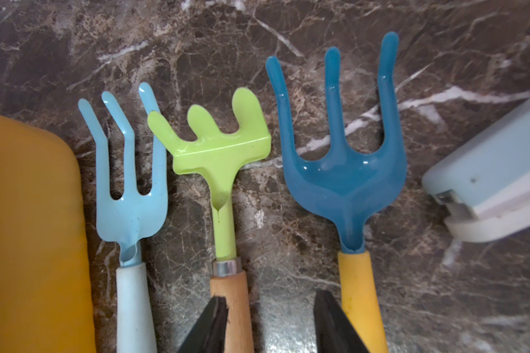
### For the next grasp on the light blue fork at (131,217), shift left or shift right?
left

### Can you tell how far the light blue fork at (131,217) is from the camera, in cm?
16.3 centimeters

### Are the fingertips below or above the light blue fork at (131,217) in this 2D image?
below

